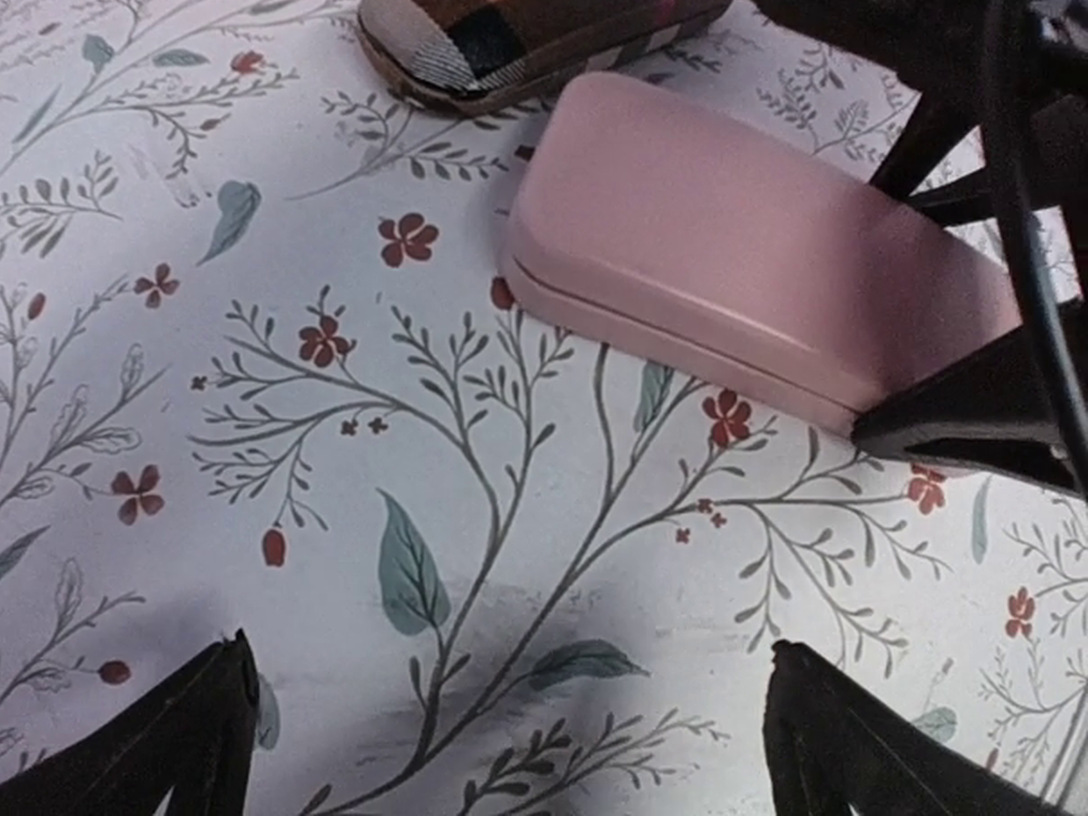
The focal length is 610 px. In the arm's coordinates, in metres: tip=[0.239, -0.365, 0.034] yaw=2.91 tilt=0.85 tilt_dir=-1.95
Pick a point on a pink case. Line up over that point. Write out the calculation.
Pink case: at (685, 240)
Spot straight below the gripper: (484, 670)
Offset right in the image ≈ 0.041 m
Offset up in the image ≈ 0.091 m
Image right, in the arm's axes = (cos(yaw), sin(yaw)) = (cos(2.91), sin(2.91)) = (-0.973, 0.230)
Image up, in the arm's axes = (-sin(yaw), cos(yaw)) = (-0.230, -0.973)
Move = offset right × image right + offset up × image up = 0.041 × (-0.973, 0.230) + 0.091 × (-0.230, -0.973) = (-0.061, -0.079) m
Goal = tip + move = (0.239, -0.365) + (-0.061, -0.079) = (0.178, -0.444) m
Length of the move = √((-0.061)² + (-0.079)²) = 0.100 m
Lined up before the move (within 0.02 m)? 0.100 ≥ 0.02, so no
